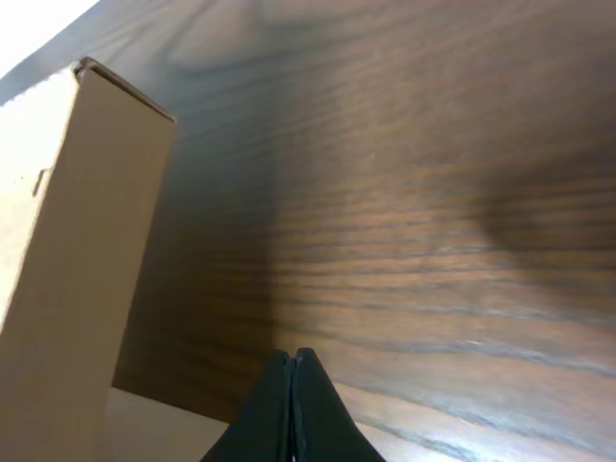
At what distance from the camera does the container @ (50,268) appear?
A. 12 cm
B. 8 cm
A
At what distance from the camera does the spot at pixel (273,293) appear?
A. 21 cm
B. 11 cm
A
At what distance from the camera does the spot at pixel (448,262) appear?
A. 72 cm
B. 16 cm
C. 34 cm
B
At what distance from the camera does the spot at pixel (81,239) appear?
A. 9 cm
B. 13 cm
B
